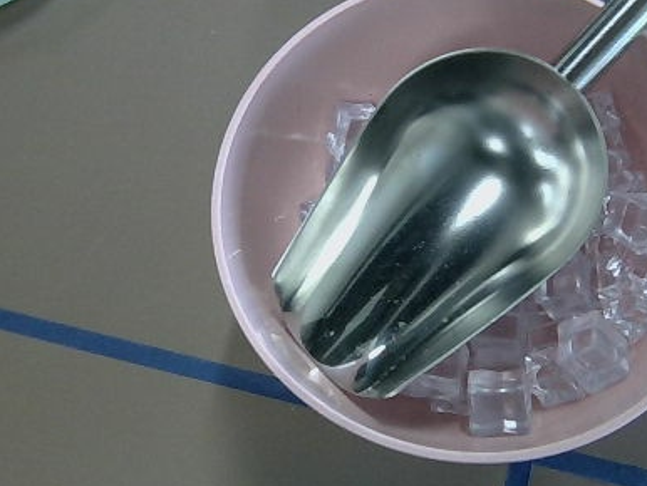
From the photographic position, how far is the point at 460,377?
0.312 metres

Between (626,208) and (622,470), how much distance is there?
11.9cm

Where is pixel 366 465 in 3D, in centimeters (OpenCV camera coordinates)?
(2.0, 10.2, 35.4)

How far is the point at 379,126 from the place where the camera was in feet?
1.018

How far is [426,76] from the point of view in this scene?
304 millimetres

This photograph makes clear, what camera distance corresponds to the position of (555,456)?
34.3 centimetres

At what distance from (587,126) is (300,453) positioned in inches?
7.61

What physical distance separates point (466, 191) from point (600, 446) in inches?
5.51

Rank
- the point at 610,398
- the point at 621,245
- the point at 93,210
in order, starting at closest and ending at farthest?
the point at 610,398
the point at 621,245
the point at 93,210

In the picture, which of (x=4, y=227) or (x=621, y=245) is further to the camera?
(x=4, y=227)

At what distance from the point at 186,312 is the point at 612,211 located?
20.7cm

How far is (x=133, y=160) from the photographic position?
421 millimetres

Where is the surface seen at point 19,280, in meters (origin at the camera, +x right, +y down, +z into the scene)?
(-0.152, 0.019, 0.406)

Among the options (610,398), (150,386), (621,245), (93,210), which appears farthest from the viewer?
(93,210)

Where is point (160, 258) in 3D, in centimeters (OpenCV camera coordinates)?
(-8.2, 0.8, 40.0)

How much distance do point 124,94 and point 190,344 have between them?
14.6 centimetres

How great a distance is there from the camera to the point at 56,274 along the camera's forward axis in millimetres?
405

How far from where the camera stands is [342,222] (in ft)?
1.022

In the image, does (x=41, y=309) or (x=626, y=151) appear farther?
(x=41, y=309)

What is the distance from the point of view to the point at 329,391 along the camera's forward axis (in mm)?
300

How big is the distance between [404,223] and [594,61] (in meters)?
0.098

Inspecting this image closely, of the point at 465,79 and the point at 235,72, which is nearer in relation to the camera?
the point at 465,79

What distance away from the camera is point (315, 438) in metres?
0.361
